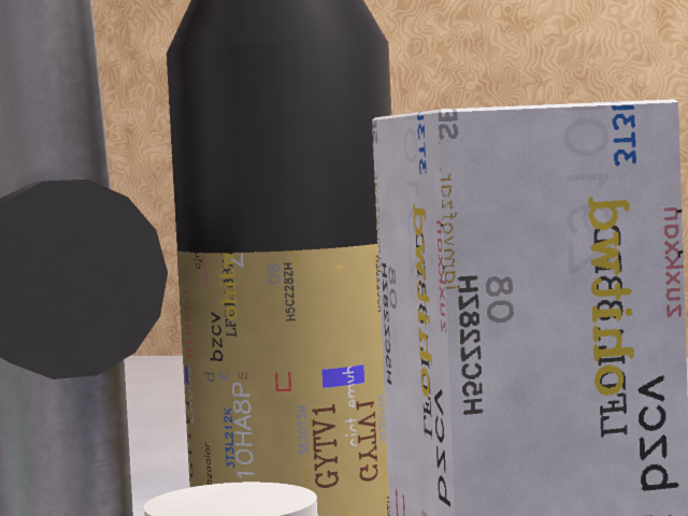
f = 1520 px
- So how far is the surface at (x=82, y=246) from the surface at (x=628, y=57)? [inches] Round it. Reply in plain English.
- Roughly 34 in in a straight line.
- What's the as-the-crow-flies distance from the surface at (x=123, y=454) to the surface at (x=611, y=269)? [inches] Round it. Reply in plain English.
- They're about 9 in apart.
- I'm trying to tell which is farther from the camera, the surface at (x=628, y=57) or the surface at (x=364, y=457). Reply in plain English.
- That's the surface at (x=628, y=57).
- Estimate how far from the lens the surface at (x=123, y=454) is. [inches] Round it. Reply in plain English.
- Roughly 22 in from the viewpoint.
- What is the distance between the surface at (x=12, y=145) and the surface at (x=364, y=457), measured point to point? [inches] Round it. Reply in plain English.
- Estimated: 7 in.
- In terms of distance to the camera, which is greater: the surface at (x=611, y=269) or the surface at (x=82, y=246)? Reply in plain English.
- The surface at (x=82, y=246) is the farther one.
